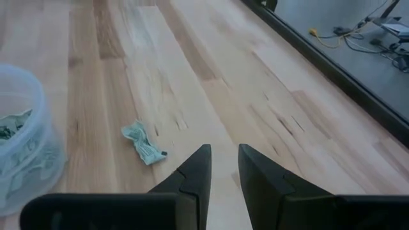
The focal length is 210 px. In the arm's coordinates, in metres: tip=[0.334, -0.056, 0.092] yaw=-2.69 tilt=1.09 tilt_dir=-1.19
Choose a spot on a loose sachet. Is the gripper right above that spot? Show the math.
Loose sachet: at (144, 143)
Going straight down, the gripper lands at: (200, 215)
Offset right in the picture ≈ -0.063 m
Offset up in the picture ≈ 0.067 m
Picture right, in the arm's axes = (cos(yaw), sin(yaw)) = (cos(-2.69), sin(-2.69)) = (-0.900, -0.436)
Picture up, in the arm's axes = (-sin(yaw), cos(yaw)) = (0.436, -0.900)
Move = offset right × picture right + offset up × picture up = -0.063 × (-0.900, -0.436) + 0.067 × (0.436, -0.900) = (0.086, -0.033) m
Target = tip + move = (0.334, -0.056) + (0.086, -0.033) = (0.420, -0.089) m
Distance to move = √(0.086² + (-0.033)²) = 0.092 m
Lined up (within 0.02 m)? 0.092 ≥ 0.02, so no
